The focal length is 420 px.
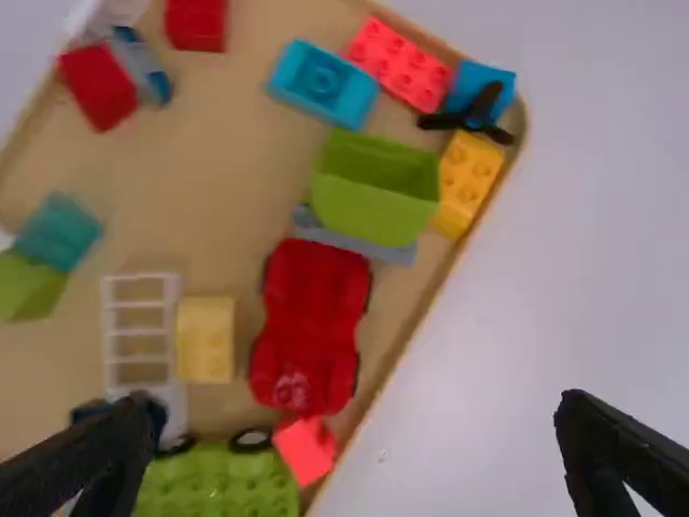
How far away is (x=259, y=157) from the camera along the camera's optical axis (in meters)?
0.26

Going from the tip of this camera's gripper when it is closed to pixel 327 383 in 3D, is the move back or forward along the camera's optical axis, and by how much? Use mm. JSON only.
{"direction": "forward", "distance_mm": 134}

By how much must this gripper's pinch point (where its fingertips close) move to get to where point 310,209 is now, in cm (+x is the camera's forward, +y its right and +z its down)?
(13.3, -2.4, -6.3)

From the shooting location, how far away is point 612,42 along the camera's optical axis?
269 mm

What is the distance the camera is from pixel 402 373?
262mm

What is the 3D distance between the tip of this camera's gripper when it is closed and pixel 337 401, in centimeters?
14.2

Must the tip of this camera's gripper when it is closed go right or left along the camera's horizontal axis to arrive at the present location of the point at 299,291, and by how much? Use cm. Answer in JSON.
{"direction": "left", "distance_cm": 3.0}

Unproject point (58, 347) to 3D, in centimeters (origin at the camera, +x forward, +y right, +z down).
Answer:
(25.7, -18.2, 5.2)

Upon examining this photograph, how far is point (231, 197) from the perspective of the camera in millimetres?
260

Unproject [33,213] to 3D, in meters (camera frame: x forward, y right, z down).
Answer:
(0.257, -0.198, -0.030)

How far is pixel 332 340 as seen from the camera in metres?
0.23

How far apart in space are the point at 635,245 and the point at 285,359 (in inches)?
9.04

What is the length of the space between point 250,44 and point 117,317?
0.19 meters

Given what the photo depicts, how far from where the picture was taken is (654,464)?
6.5 cm

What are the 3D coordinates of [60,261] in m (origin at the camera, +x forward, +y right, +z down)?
(0.243, -0.171, -0.001)

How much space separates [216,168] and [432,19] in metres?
0.17

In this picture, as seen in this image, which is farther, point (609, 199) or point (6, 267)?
point (609, 199)

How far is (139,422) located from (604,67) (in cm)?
31.7

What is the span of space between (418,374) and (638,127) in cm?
21.2

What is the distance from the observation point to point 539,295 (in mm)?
264

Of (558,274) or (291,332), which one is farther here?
(558,274)

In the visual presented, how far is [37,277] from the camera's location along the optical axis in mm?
237

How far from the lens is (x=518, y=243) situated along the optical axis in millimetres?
265

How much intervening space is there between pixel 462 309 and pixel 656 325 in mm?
125

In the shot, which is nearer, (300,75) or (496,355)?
(300,75)
